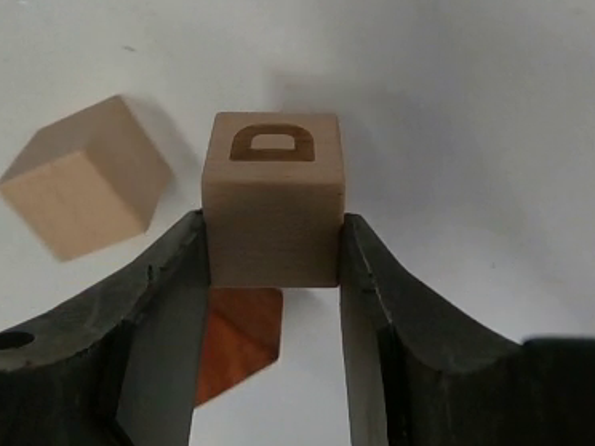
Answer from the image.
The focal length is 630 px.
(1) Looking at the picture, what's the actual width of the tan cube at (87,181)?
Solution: I'd say 0.040 m.
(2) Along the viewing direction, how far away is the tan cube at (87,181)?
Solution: I'd say 0.160 m.
